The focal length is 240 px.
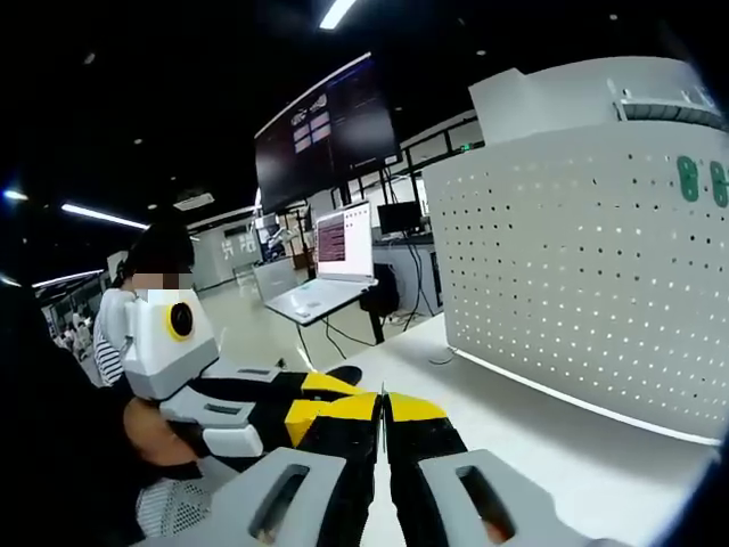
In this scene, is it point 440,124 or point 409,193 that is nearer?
point 440,124

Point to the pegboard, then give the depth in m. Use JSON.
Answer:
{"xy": [570, 274], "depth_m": 0.227}

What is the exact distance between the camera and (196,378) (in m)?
0.12

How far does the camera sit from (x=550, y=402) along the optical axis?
10.30 inches

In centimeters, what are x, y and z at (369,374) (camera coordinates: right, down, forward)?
(-1.8, 19.4, 46.7)

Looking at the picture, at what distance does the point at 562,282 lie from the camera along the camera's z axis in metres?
0.24

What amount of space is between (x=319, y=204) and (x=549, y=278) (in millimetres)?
4584

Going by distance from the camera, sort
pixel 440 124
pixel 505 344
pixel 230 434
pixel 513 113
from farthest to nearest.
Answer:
pixel 440 124
pixel 513 113
pixel 505 344
pixel 230 434

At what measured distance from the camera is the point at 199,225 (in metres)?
4.40

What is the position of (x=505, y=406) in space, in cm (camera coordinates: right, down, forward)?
(19.4, 19.4, 29.6)

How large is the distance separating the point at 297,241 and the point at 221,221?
209.0 cm

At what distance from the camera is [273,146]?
0.71 meters

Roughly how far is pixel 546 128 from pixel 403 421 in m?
2.90

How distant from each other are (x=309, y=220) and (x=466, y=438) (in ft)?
13.54

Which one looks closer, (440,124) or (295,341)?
(295,341)

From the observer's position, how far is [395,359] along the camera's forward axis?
50.4 cm

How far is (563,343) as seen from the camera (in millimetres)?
251

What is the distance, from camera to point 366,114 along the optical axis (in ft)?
1.65
